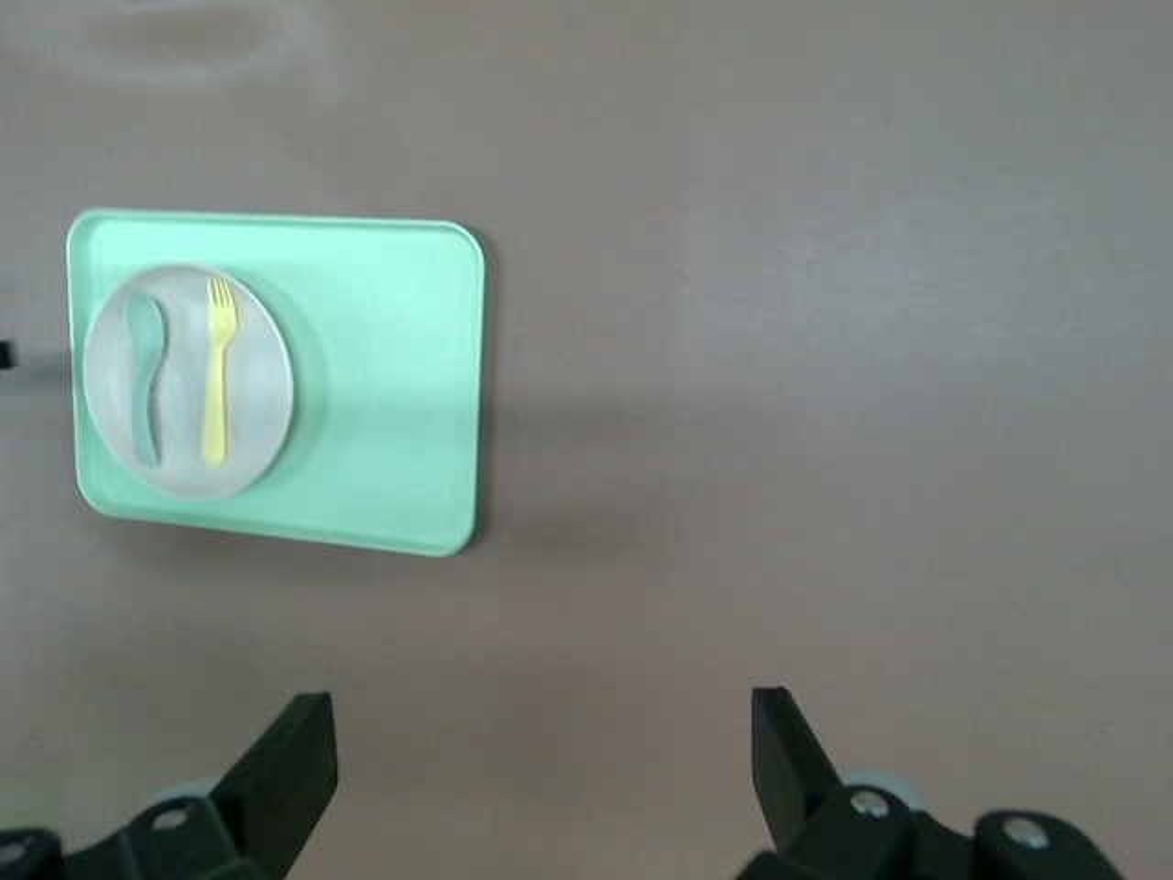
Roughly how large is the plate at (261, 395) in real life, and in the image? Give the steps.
Actual size ~ 19.1 cm
Opposite edges: (107, 300), (271, 465)
Apparent size = sqrt((271 - 107)**2 + (465 - 300)**2) = 233 px
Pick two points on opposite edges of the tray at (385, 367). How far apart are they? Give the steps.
Actual size ~ 26.8 cm
Opposite edges: (266, 533), (278, 216)
Apparent size = sqrt((278 - 266)**2 + (533 - 216)**2) = 317 px
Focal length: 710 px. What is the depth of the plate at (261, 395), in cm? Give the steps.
Distance = focal length * actual size / apparent size = 710 * 19.1 / 233 = 58.2 cm
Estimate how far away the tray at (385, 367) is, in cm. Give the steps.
Distance = focal length * actual size / apparent size = 710 * 26.8 / 317 = 60.0 cm
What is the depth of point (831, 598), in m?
0.53
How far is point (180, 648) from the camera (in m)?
0.65
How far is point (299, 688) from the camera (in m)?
0.63
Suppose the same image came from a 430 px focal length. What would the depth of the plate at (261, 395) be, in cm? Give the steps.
Distance = focal length * actual size / apparent size = 430 * 19.1 / 233 = 35.2 cm
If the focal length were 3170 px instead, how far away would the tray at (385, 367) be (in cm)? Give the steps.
Distance = focal length * actual size / apparent size = 3170 * 26.8 / 317 = 268.0 cm
